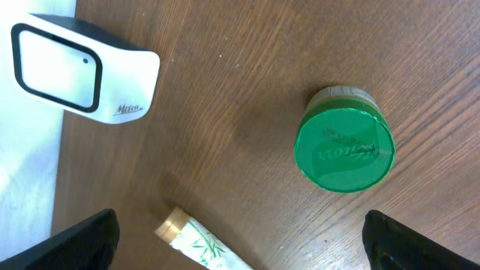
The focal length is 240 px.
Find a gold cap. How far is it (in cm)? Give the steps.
Position in the image: (167, 232)
Edges: (161, 238), (184, 212)
Apparent size = sqrt((184 - 161)^2 + (238 - 212)^2) = 35 px
Physical size ≈ 4.5 cm
Depth = focal length * physical size / apparent size = 240 * 4.5 / 35 = 30.9 cm
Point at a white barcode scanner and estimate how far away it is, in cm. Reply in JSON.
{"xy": [79, 70], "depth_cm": 24.4}
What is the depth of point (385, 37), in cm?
20.4
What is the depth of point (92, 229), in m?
0.08
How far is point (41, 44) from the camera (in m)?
0.23
